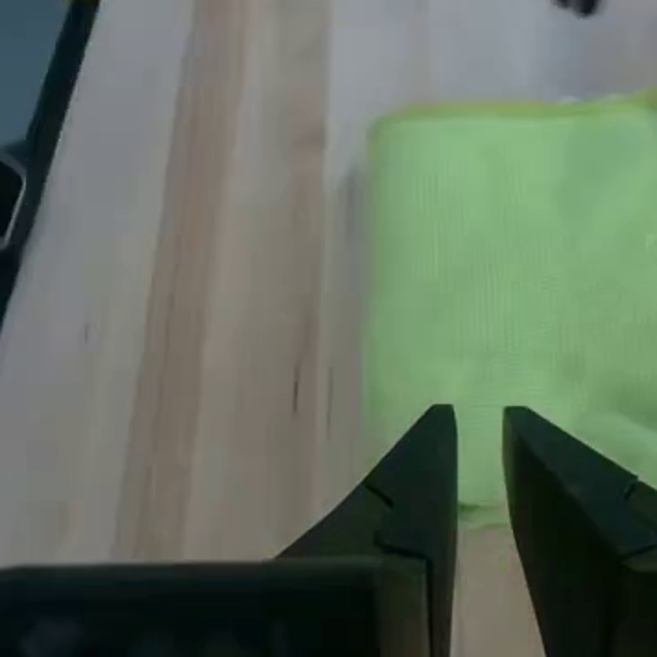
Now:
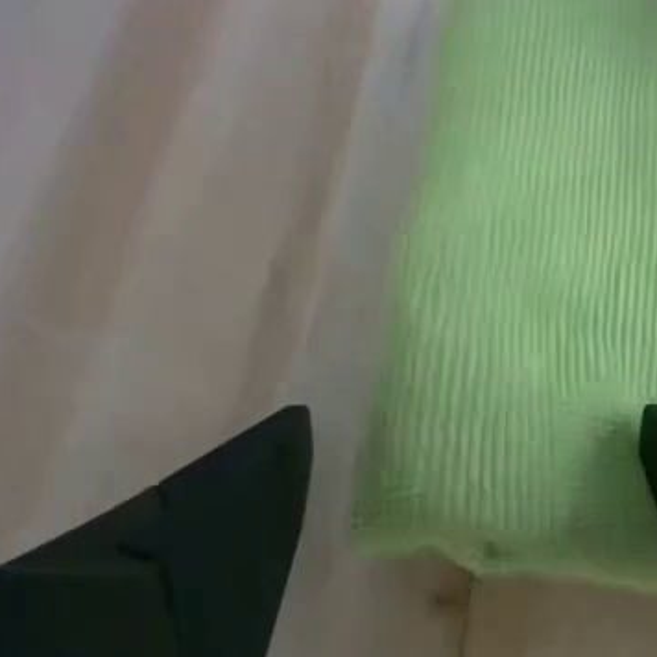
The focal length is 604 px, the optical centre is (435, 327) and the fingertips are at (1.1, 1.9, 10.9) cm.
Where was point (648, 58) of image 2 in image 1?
[507, 172]
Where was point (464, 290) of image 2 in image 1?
[407, 361]
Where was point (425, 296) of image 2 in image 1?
[385, 374]
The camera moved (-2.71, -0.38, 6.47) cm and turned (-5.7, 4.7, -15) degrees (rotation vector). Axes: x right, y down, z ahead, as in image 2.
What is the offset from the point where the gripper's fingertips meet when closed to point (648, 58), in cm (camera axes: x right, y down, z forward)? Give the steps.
In image 1: (507, 172)
Lens distortion: small
Without the rotation = (507, 172) rotated by (5.7, -4.7, 15) degrees = (505, 127)
Shift in x = 505 - 648 = -143 px
Pixels from centre = 505 - 435 = 70 px
Depth = (focal length * move right - pixels from centre * move ahead) / shift = (604 * (-2.71) - 70 * 6.47) / (-143) = (-1636.84 - 452.9) / (-143) = -2089.74 / (-143) = 14.6 cm
Right of the camera = (x - centre x) * depth / focal length = (648 - 435) * 14.6 / 604 = 5.1 cm
Down from the camera = (y - centre y) * depth / focal length = (58 - 327) * 14.6 / 604 = -6.5 cm
Offset = (right, down, depth) - fingertips = (5.1, -6.5, 14.6) - (1.1, 1.9, 10.9) = (4.0, -8.4, 3.7) cm
Between the fingers? no
